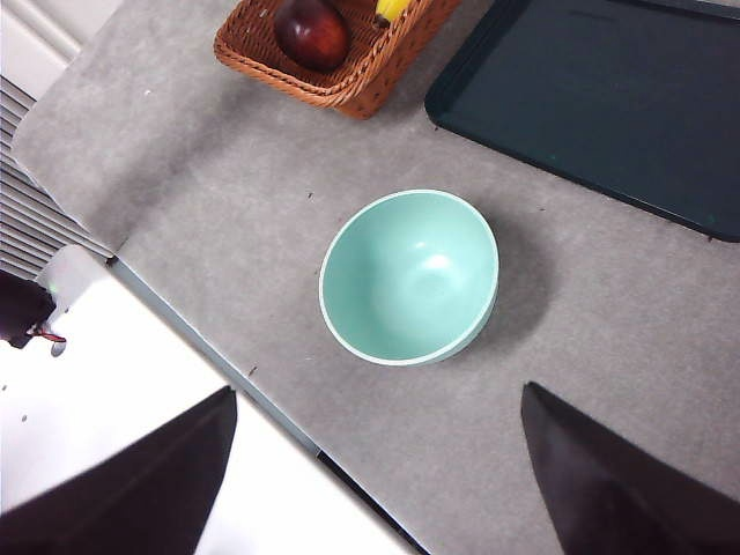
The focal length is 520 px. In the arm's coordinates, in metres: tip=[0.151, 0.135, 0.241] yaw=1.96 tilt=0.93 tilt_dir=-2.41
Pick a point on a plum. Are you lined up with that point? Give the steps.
Plum: pixel (310, 31)
Going straight down, the gripper lands at: (532, 490)
Gap right in the picture ~ -0.133 m
Gap up in the picture ~ 0.370 m
Picture right, in the arm's axes = (cos(yaw), sin(yaw)) = (cos(1.96), sin(1.96)) = (-0.379, 0.925)
Picture up, in the arm's axes = (-sin(yaw), cos(yaw)) = (-0.925, -0.379)
Move = gap right * picture right + gap up * picture up = -0.133 * (-0.379, 0.925) + 0.370 * (-0.925, -0.379) = (-0.292, -0.263) m
Goal = tip + move = (0.151, 0.135) + (-0.292, -0.263) = (-0.141, -0.128) m
Distance to move = sqrt((-0.292)**2 + (-0.263)**2) = 0.393 m
Lined up (within 0.02 m)? 0.393 >= 0.02, so no
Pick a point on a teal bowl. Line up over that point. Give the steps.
Teal bowl: pixel (407, 278)
Going straight down, the gripper lands at: (532, 490)
Gap right in the picture ~ -0.067 m
Gap up in the picture ~ 0.142 m
Picture right, in the arm's axes = (cos(yaw), sin(yaw)) = (cos(1.96), sin(1.96)) = (-0.379, 0.925)
Picture up, in the arm's axes = (-sin(yaw), cos(yaw)) = (-0.925, -0.379)
Move = gap right * picture right + gap up * picture up = -0.067 * (-0.379, 0.925) + 0.142 * (-0.925, -0.379) = (-0.106, -0.116) m
Goal = tip + move = (0.151, 0.135) + (-0.106, -0.116) = (0.045, 0.019) m
Distance to move = sqrt((-0.106)**2 + (-0.116)**2) = 0.157 m
Lined up already (within 0.02 m)? 0.157 >= 0.02, so no
